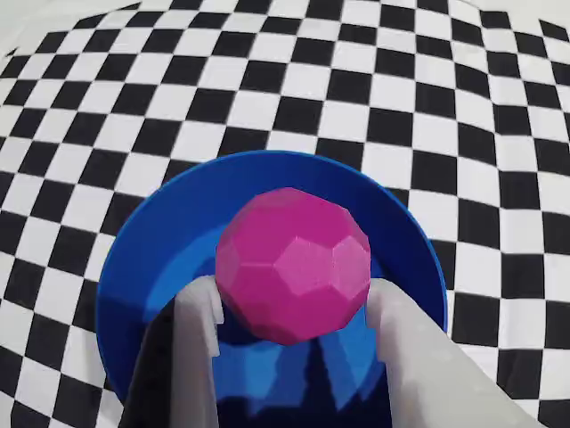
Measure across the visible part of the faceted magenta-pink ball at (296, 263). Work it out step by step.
Real span ≈ 3.7 cm
Edge pixels: (238, 317), (350, 215)
Span in the image = sqrt((350 - 238)^2 + (317 - 215)^2) = 151 px
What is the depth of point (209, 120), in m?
0.207
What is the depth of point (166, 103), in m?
0.212
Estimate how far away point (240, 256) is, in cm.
10.9
